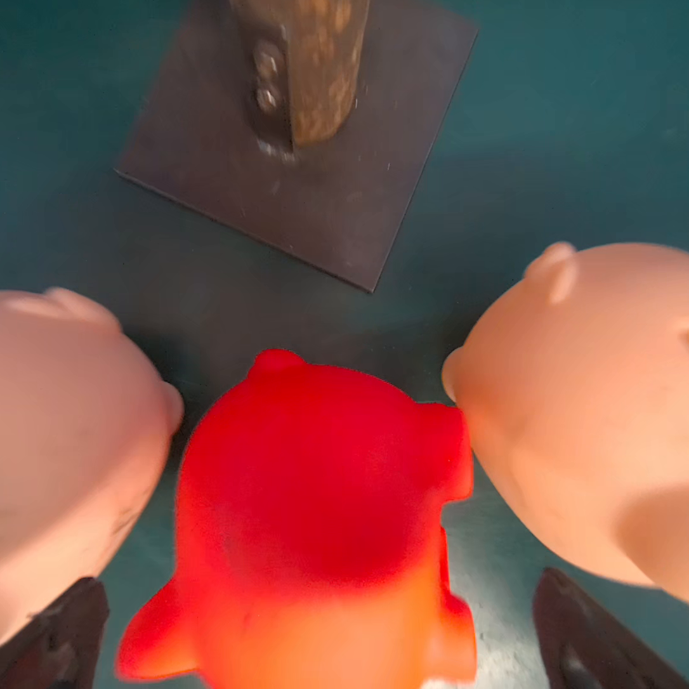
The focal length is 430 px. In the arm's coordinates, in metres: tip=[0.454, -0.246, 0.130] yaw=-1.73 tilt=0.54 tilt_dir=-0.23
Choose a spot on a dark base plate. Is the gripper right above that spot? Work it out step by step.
Dark base plate: at (323, 203)
Going straight down, the gripper lands at: (313, 526)
Error right in the picture ≈ 0.009 m
Error up in the picture ≈ 0.114 m
Picture right, in the arm's axes = (cos(yaw), sin(yaw)) = (cos(-1.73), sin(-1.73)) = (-0.159, -0.987)
Picture up, in the arm's axes = (-sin(yaw), cos(yaw)) = (0.987, -0.159)
Move = error right * picture right + error up * picture up = 0.009 * (-0.159, -0.987) + 0.114 * (0.987, -0.159) = (0.111, -0.027) m
New position = tip + move = (0.454, -0.246) + (0.111, -0.027) = (0.565, -0.273) m
Distance to move = sqrt(0.111^2 + (-0.027)^2) = 0.114 m
Lined up (within 0.02 m)? 0.114 >= 0.02, so no
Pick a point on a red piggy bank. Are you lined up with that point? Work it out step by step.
Red piggy bank: at (306, 597)
Going straight down, the gripper lands at: (313, 526)
Error right in the picture ≈ -0.001 m
Error up in the picture ≈ -0.016 m
Picture right, in the arm's axes = (cos(yaw), sin(yaw)) = (cos(-1.73), sin(-1.73)) = (-0.159, -0.987)
Picture up, in the arm's axes = (-sin(yaw), cos(yaw)) = (0.987, -0.159)
Move = error right * picture right + error up * picture up = -0.001 * (-0.159, -0.987) + (-0.016) * (0.987, -0.159) = (-0.016, 0.004) m
New position = tip + move = (0.454, -0.246) + (-0.016, 0.004) = (0.438, -0.242) m
Distance to move = sqrt((-0.016)^2 + 0.004^2) = 0.016 m
Lined up (within 0.02 m)? 0.016 < 0.02, so yes
